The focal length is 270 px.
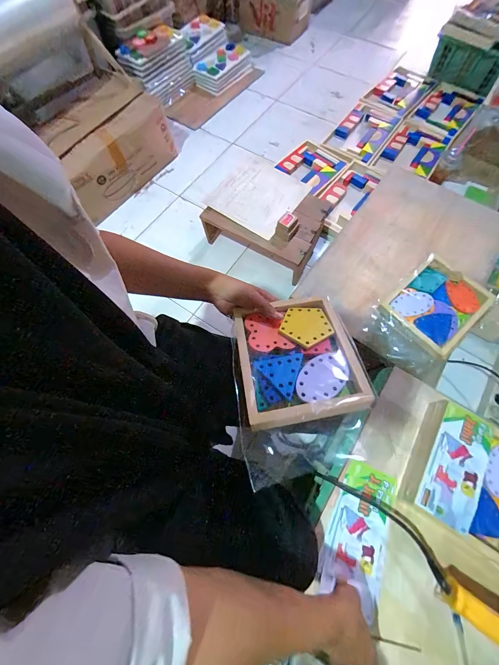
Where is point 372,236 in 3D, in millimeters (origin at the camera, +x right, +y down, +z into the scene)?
(371, -297, 769)

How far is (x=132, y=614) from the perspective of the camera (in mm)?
226

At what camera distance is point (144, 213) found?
1.170 m

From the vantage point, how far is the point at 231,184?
0.957 metres

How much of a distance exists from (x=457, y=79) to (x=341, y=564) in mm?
2088

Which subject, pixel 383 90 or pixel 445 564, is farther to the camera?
pixel 383 90

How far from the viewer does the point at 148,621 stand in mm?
230

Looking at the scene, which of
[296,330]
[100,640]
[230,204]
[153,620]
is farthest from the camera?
[230,204]

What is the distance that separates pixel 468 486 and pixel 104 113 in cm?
171.4

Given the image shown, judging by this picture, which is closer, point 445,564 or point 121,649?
point 121,649

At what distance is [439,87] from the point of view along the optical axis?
3.987 ft

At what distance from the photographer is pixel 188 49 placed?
1.241m

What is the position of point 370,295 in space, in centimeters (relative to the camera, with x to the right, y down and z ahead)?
(32.2, -10.8, 69.5)

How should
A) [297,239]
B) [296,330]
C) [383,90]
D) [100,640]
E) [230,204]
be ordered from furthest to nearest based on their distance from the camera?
[383,90] > [230,204] > [297,239] > [296,330] > [100,640]

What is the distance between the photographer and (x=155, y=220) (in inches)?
45.92

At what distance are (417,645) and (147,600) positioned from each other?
0.471 m

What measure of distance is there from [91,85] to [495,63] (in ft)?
6.012

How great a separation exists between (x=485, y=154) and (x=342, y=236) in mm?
933

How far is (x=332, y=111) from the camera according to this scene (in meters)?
1.326

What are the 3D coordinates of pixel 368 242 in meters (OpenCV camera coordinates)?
(0.357, -0.278, 0.765)

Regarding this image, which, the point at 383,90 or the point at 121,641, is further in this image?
the point at 383,90

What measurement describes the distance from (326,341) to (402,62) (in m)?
1.901

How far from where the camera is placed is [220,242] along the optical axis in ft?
3.670
